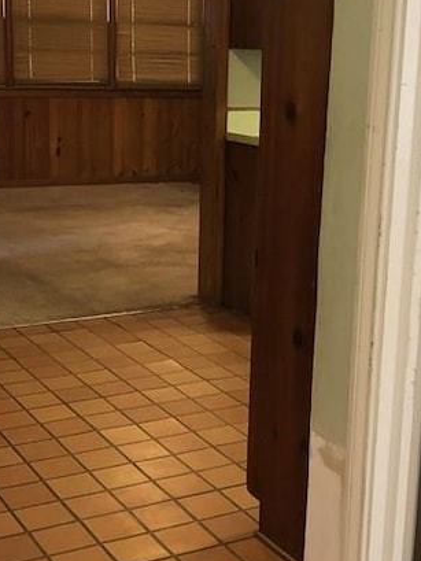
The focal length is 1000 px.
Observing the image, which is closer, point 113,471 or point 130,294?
point 113,471

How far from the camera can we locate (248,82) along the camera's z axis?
4.75 meters

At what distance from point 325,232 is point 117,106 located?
24.0 feet

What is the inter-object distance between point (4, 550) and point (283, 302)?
96 centimetres

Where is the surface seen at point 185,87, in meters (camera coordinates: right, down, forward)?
(-0.23, -1.80, 9.34)

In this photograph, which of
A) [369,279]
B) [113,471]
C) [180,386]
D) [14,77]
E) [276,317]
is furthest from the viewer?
[14,77]

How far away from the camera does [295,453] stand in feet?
8.22

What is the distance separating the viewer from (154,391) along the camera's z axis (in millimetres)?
3734

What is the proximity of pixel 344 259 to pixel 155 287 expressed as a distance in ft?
11.3

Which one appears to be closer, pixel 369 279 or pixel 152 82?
pixel 369 279

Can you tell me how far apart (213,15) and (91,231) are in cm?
253

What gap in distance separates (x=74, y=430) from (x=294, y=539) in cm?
106

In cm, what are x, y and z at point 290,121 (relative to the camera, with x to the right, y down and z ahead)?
(18, -37, 233)

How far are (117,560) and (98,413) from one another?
40.6 inches

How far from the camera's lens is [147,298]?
5.08 m

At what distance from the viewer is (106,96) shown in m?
8.98

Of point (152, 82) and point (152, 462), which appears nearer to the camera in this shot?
point (152, 462)

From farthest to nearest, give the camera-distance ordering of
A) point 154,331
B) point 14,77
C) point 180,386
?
point 14,77 → point 154,331 → point 180,386

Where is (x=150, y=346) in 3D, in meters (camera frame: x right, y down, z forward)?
(-0.26, 0.29, 4.30)

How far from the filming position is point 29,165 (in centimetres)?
877

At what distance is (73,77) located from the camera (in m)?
8.82

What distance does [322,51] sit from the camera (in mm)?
2174

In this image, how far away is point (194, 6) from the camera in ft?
30.4
